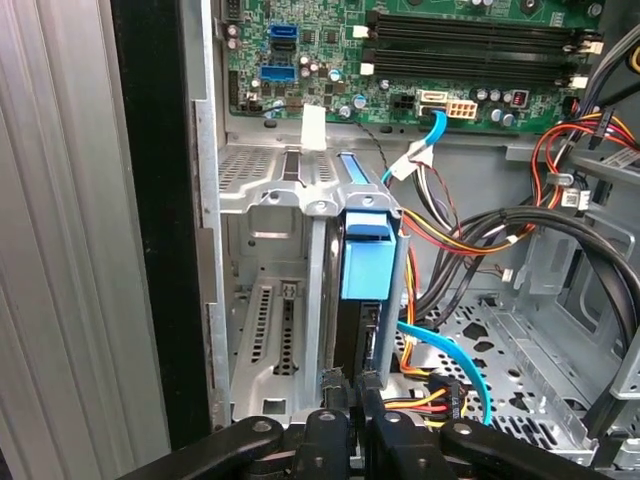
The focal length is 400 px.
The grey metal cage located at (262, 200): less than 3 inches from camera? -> No
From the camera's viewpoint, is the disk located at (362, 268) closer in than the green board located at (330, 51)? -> Yes
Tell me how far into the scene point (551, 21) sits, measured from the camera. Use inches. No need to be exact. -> 10 inches
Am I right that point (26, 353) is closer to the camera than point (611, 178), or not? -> No
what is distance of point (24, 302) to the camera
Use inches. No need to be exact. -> 14 inches
